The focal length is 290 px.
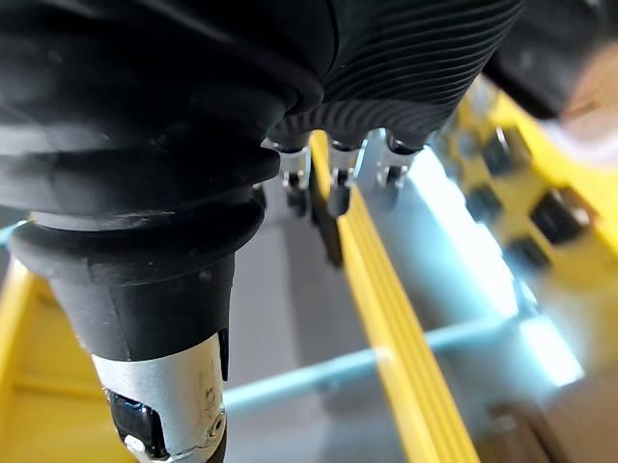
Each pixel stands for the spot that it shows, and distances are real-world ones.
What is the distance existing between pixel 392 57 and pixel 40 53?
2.85 inches

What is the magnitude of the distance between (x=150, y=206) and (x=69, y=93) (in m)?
0.02

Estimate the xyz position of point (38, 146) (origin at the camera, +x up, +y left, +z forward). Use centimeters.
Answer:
(1.5, 4.1, 4.6)

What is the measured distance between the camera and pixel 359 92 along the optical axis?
0.09 metres

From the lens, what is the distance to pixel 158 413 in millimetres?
85

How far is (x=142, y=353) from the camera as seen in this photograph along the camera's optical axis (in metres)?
0.07

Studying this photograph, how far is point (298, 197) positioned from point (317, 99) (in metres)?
0.11

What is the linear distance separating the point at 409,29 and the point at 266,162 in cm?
4.6

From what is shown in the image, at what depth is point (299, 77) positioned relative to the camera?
62 millimetres

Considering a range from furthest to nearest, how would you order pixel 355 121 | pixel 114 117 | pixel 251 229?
pixel 355 121
pixel 251 229
pixel 114 117

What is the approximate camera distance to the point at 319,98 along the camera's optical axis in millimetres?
73

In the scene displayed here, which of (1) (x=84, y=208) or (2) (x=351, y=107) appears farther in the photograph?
(2) (x=351, y=107)

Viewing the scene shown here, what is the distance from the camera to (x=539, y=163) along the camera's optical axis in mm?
638

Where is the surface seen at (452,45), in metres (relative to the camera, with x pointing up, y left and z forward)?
(0.050, -0.038, 0.074)

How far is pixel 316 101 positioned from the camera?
0.07 metres

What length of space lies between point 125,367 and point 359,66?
0.327ft

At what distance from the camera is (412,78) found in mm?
83

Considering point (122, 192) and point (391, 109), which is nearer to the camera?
point (122, 192)

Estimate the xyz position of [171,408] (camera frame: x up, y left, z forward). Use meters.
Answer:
(-0.048, 0.037, 0.085)

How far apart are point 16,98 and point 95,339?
54 mm

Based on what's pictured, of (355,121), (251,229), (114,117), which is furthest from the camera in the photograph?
(355,121)

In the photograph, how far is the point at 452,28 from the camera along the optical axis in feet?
0.23
